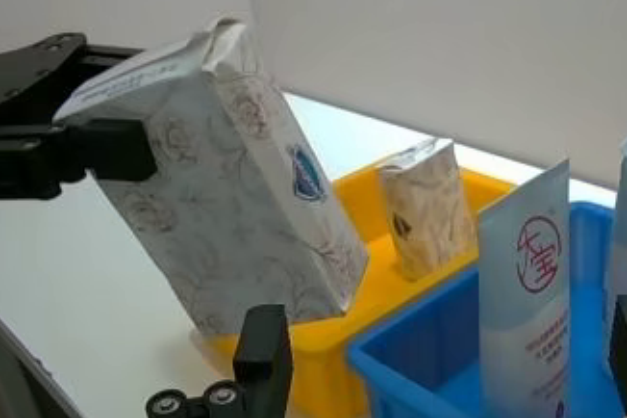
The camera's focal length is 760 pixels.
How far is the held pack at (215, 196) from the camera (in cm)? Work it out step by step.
Actual span ~ 6.9 cm
Opposite edges: (138, 239), (310, 145)
Apparent span = sqrt((310 - 138)**2 + (239 - 145)**2) = 196 px
Depth = focal length * actual span / apparent span = 760 * 6.9 / 196 = 26.8 cm
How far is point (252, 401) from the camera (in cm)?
15.4
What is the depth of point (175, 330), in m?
0.578
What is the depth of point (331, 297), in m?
0.266
